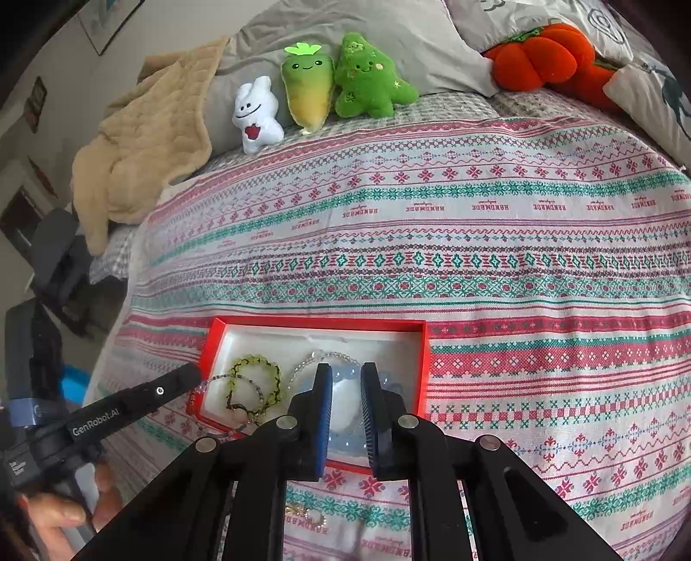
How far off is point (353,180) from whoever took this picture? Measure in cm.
29.7 centimetres
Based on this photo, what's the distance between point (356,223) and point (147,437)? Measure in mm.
353 millimetres
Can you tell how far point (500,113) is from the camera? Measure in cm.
38.8 centimetres
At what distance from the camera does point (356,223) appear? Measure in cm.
27.4 centimetres
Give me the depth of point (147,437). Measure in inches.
8.7 inches
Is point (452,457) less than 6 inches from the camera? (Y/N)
Y
